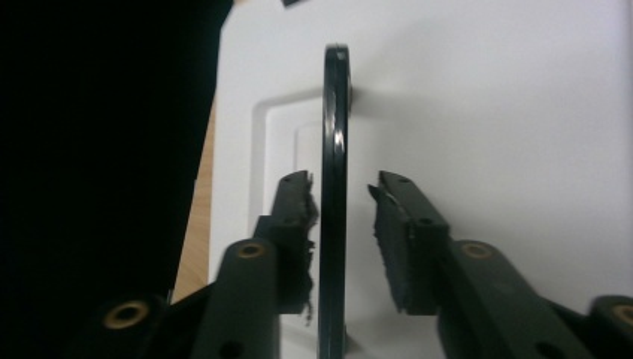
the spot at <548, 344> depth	4.9 cm
